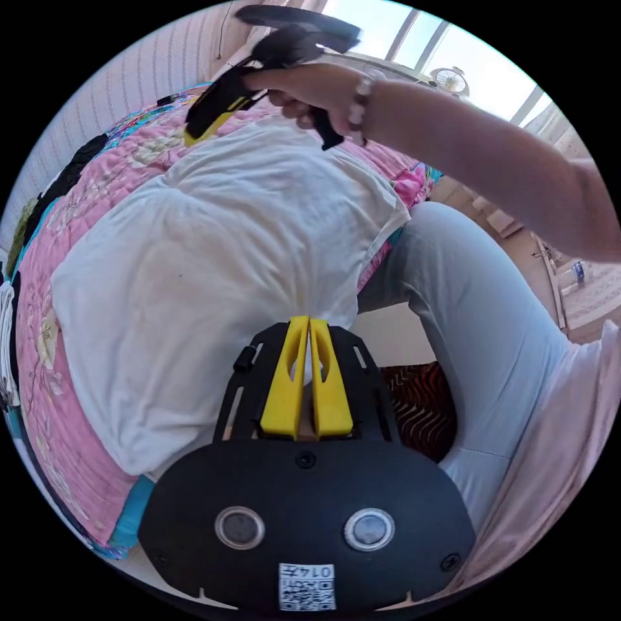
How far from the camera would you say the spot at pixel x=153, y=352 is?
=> Estimated at 11.4 cm.
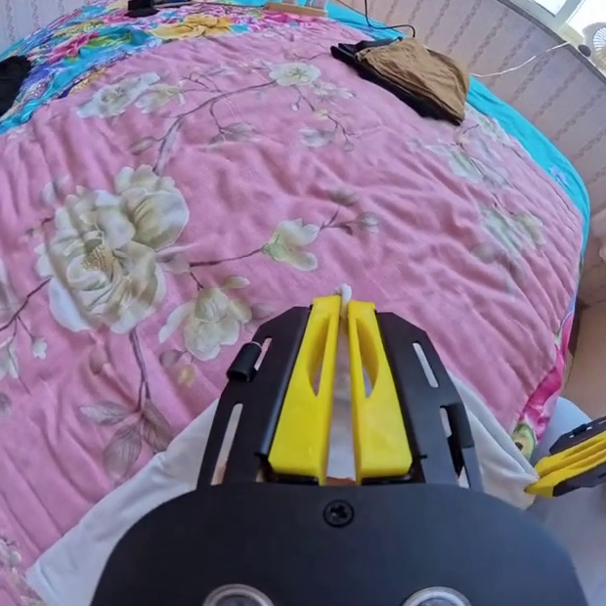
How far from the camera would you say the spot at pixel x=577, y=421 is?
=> Estimated at 22.9 cm.
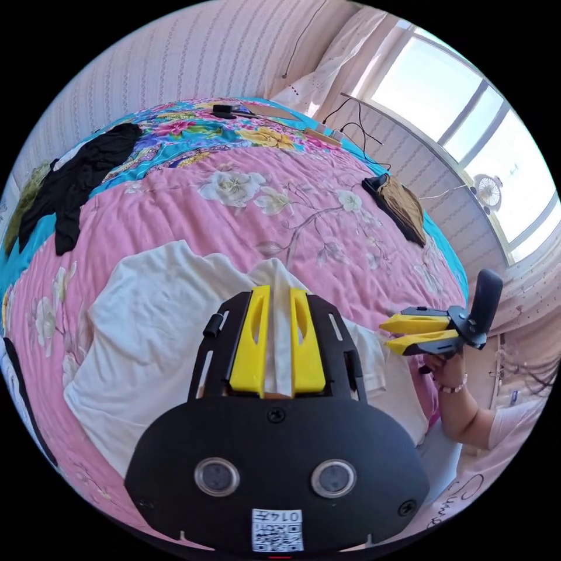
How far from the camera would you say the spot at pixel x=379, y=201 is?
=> Estimated at 41.0 cm.
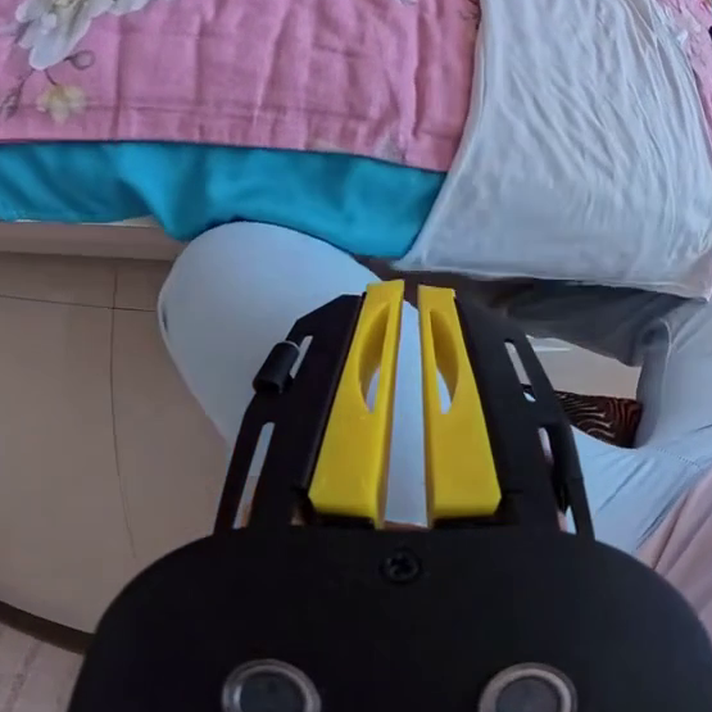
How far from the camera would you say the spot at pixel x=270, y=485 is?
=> Estimated at 7.0 cm.
